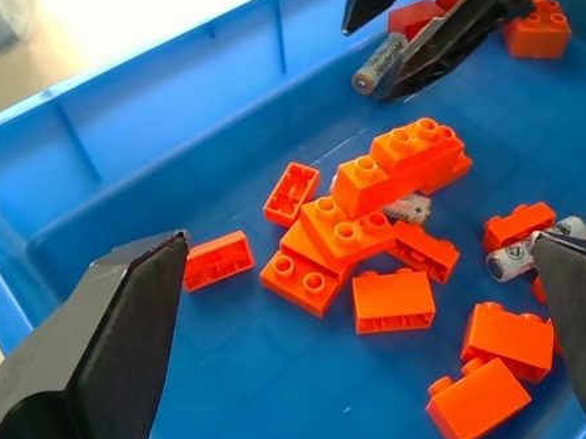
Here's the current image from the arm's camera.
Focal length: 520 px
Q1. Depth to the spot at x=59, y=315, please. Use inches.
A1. 2.8 in

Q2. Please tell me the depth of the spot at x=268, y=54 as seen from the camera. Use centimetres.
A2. 26.0 cm

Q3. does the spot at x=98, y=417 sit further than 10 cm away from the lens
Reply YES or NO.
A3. NO

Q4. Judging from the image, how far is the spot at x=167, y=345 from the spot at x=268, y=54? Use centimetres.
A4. 19.8 cm

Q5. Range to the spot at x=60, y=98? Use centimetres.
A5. 20.5 cm

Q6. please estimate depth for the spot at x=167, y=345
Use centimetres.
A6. 9.2 cm

